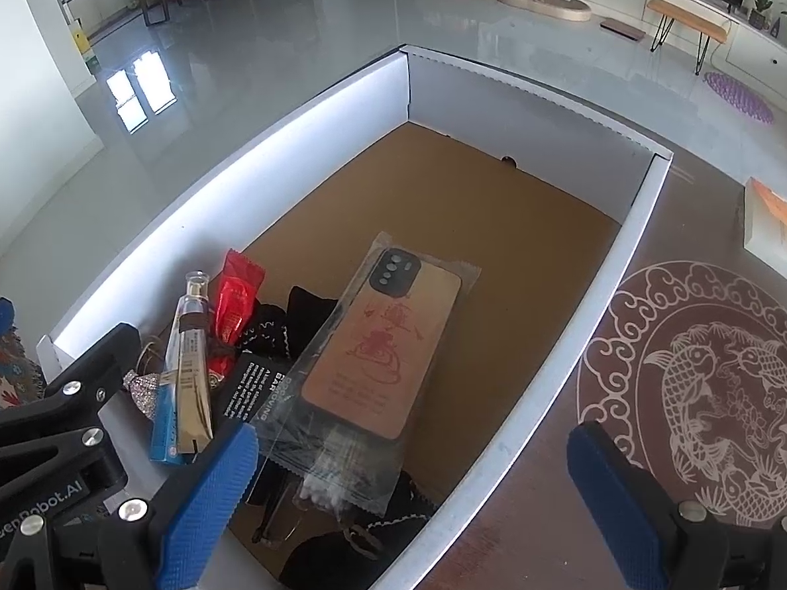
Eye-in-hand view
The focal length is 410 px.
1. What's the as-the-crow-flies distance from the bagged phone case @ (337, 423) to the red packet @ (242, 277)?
~5.5 inches
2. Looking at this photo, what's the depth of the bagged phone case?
Estimated at 10.3 inches.
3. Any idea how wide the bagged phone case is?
3.4 inches wide.
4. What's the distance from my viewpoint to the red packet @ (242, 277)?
I'd estimate 12.1 inches.
